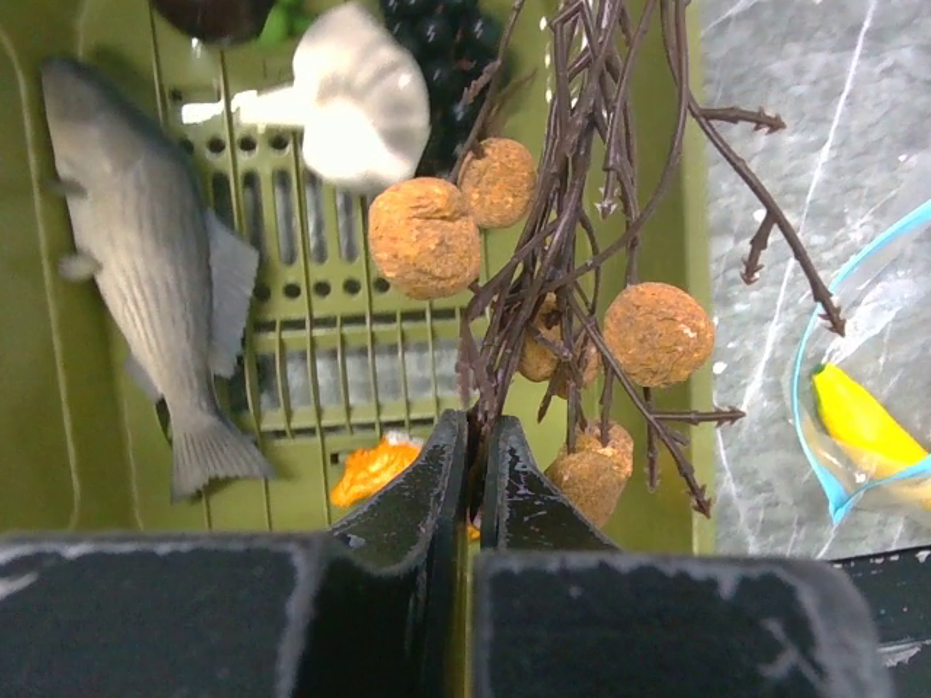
Comparing the fish at (169,265) with the teal zip strip, the object at greater depth is the teal zip strip.
